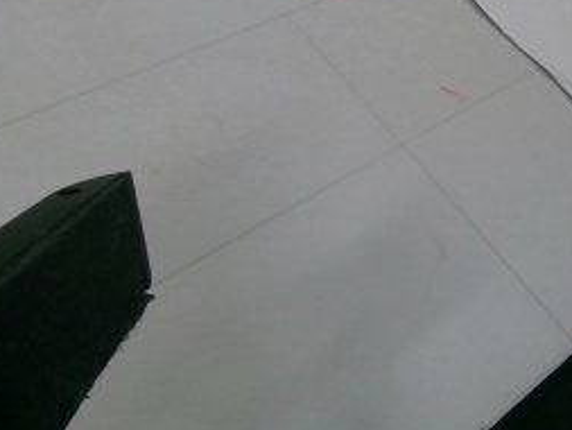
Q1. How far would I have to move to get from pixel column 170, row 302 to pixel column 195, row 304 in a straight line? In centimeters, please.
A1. 0.8 centimeters

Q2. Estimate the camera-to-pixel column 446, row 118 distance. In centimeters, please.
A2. 21.6 centimeters

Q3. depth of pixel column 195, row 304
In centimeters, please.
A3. 17.4 centimeters

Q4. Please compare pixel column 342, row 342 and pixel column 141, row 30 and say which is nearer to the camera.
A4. pixel column 342, row 342

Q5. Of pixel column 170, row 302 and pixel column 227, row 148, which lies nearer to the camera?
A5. pixel column 170, row 302

